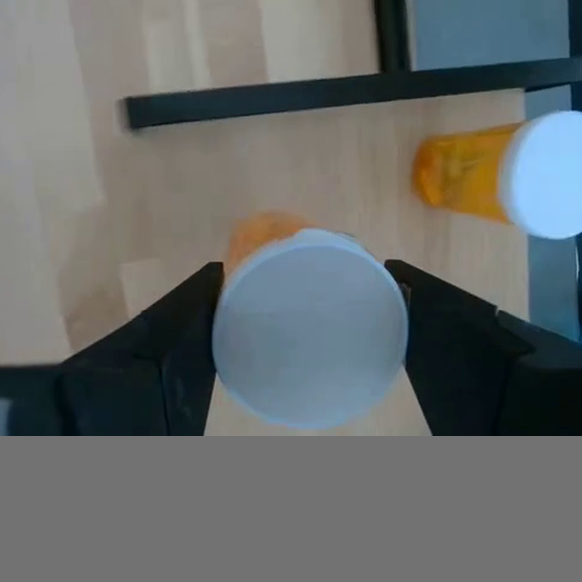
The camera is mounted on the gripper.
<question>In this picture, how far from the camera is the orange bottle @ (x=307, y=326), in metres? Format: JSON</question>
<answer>{"estimate_m": 0.085}</answer>
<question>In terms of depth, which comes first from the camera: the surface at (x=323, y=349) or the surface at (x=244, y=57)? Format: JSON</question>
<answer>{"estimate": "surface at (x=323, y=349)"}</answer>
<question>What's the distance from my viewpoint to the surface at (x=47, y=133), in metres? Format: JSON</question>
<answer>{"estimate_m": 0.278}</answer>
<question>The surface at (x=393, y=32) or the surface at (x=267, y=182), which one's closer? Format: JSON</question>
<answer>{"estimate": "surface at (x=267, y=182)"}</answer>
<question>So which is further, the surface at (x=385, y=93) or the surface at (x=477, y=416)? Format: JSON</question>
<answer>{"estimate": "surface at (x=385, y=93)"}</answer>
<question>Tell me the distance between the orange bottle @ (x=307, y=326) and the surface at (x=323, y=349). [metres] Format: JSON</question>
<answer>{"estimate_m": 0.007}</answer>
